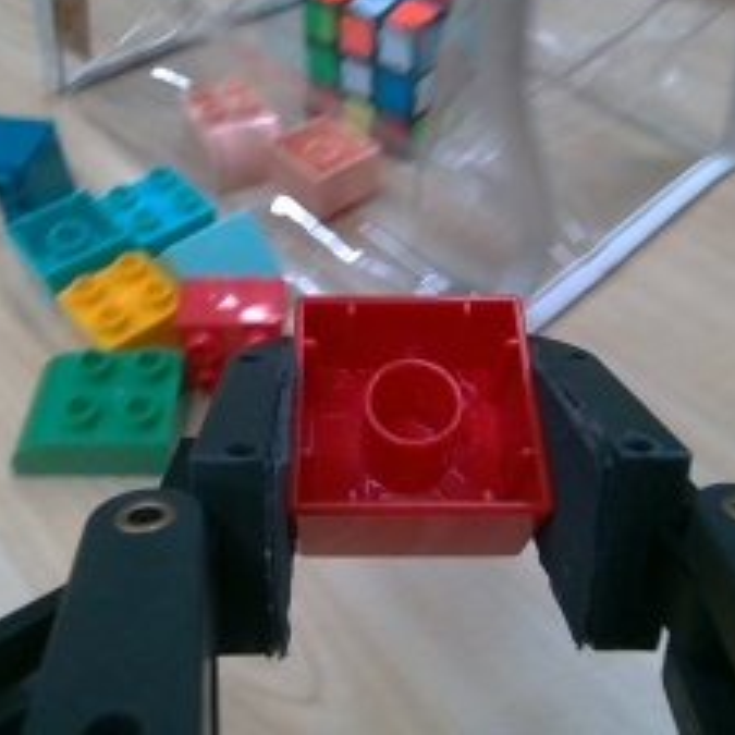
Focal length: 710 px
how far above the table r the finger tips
To bring its tips level with the table, the hand must descend 9.2 cm.
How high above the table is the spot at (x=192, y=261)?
The spot at (x=192, y=261) is 2.7 cm above the table.
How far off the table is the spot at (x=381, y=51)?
Relative to the table, the height of the spot at (x=381, y=51) is 4.5 cm.
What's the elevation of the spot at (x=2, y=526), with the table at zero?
Relative to the table, the height of the spot at (x=2, y=526) is 0.0 cm.
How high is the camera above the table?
The lens's height over the table is 18.2 cm.
